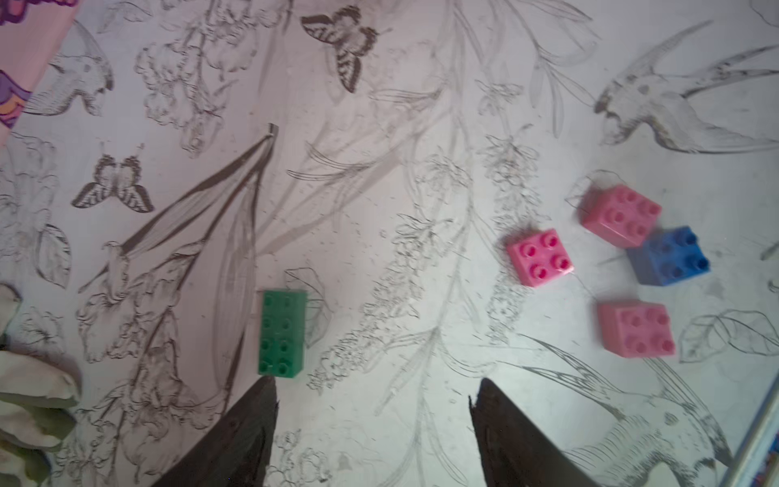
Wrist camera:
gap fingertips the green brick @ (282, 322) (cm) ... 14.7
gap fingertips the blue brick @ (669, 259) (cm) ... 23.3
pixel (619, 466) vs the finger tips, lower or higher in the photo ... lower
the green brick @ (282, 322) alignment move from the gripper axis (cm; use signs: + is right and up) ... [-7.6, -6.8]
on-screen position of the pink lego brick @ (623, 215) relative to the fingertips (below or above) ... above
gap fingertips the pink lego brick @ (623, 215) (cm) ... 21.7
